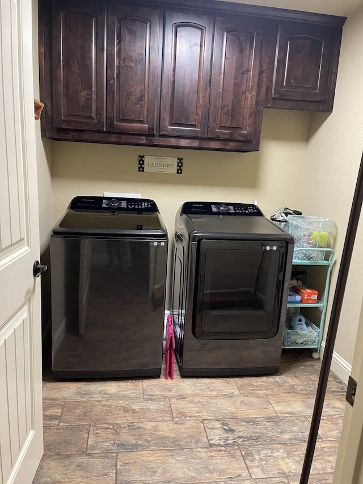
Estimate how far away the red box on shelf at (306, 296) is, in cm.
243.0
